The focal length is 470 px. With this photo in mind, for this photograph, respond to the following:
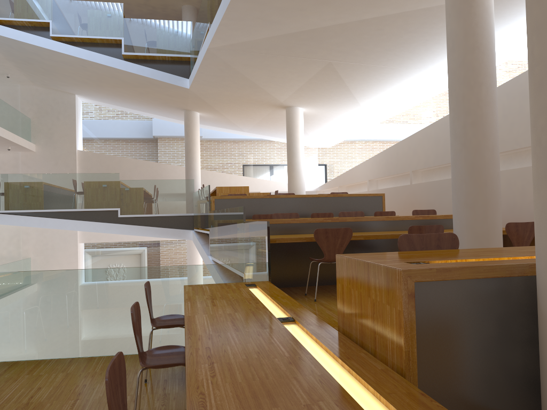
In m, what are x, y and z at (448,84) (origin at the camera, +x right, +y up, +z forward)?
(1.68, 1.16, 4.55)

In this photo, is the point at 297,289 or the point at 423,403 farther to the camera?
the point at 297,289

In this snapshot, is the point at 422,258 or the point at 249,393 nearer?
the point at 249,393

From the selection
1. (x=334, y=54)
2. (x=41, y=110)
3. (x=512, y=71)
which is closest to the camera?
(x=512, y=71)

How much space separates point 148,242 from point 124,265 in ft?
3.28

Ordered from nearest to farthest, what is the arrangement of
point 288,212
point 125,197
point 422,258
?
point 422,258
point 288,212
point 125,197

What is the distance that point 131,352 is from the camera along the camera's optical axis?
4181 mm

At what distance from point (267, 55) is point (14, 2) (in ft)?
20.2

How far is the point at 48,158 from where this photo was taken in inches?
556

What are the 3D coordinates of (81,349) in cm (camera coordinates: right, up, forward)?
(-167, -126, 414)

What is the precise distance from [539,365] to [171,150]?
1421cm

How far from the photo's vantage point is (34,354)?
4089mm

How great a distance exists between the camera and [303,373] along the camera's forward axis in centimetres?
175

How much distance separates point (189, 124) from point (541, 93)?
12.2m

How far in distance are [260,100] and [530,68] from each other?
9673mm

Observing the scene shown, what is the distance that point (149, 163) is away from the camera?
14.8 metres

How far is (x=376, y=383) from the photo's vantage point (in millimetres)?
1629

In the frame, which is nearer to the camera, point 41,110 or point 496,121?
point 496,121

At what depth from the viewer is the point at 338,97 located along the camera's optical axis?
10141 mm

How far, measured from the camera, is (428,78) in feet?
28.1

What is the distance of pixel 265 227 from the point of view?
14.5 ft

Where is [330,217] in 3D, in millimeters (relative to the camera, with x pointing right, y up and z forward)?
(948, -198, 7823)

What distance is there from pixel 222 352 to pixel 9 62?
12.7m
